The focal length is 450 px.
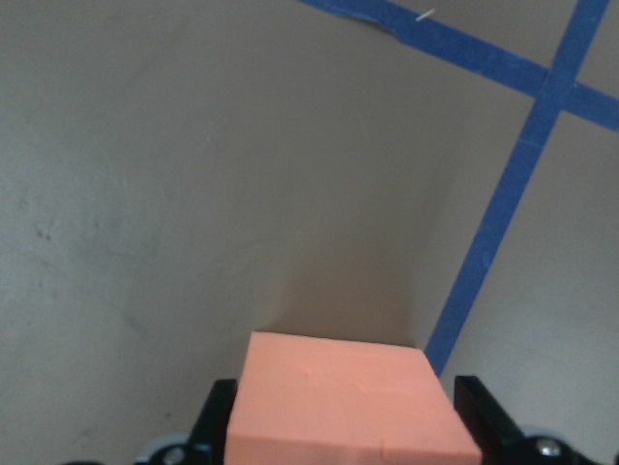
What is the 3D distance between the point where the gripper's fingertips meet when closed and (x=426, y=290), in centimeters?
4.8

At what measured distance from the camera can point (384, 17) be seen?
0.471 ft

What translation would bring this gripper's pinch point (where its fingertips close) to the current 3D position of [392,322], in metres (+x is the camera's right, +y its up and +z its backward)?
(0.018, 0.024, -0.007)

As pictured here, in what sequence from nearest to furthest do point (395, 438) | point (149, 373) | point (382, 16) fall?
point (395, 438), point (382, 16), point (149, 373)

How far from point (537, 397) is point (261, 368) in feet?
0.375

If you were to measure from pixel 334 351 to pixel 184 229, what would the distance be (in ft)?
0.220

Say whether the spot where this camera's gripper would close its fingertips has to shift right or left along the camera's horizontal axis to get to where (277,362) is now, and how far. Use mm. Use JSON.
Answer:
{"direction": "left", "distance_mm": 23}

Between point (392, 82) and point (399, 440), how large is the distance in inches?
4.22

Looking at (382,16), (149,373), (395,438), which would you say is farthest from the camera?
(149,373)

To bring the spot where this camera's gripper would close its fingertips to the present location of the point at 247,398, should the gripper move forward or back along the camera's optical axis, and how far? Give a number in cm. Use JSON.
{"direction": "back", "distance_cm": 3.8}

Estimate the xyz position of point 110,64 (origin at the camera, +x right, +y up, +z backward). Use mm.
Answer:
(-64, 53, -142)

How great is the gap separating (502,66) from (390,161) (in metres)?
0.048

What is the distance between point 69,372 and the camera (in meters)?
0.165

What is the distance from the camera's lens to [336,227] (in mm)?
158

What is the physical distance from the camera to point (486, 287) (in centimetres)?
16.6

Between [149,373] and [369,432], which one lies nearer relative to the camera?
[369,432]

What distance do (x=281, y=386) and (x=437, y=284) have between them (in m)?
0.070

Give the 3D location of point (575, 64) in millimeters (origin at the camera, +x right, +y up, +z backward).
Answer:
(88, 56, -150)

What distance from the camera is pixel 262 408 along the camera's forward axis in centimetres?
11.8

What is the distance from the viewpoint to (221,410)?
11.7 cm

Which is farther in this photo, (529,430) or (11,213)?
(529,430)

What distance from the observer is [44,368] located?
16.4 centimetres

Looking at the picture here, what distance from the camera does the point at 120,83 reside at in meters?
0.144

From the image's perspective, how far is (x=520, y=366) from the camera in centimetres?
17.4

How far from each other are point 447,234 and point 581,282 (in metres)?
0.056

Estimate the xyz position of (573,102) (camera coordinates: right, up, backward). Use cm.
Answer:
(8.9, 4.4, -15.3)
